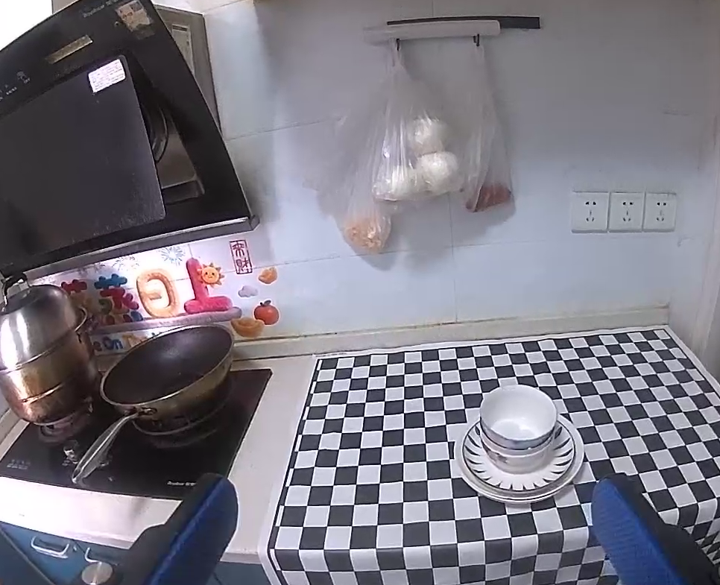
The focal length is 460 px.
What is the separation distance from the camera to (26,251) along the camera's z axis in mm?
859

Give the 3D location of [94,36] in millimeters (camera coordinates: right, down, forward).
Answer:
(-420, -406, 544)

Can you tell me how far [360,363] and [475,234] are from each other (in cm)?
37.8

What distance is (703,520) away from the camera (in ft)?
1.65

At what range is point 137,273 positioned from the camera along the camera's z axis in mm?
1069

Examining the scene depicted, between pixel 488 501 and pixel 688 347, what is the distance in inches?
28.11

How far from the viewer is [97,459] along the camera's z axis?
602 mm

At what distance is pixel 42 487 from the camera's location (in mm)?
753

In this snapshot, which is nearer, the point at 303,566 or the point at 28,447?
the point at 303,566

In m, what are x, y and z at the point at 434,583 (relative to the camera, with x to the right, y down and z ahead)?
(0.104, 0.434, 0.581)

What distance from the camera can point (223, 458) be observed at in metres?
0.79

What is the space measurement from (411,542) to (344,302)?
57.7 cm

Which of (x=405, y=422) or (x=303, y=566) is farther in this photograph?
(x=405, y=422)

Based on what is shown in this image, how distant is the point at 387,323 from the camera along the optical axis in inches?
41.37

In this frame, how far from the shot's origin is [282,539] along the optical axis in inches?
24.34

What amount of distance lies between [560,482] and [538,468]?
4.1 cm

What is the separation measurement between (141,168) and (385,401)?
0.63 metres

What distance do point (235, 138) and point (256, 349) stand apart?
511 millimetres

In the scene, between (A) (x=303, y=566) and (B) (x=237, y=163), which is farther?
(B) (x=237, y=163)

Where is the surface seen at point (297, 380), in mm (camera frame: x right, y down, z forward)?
(-139, 191, 993)

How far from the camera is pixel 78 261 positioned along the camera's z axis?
3.188 feet
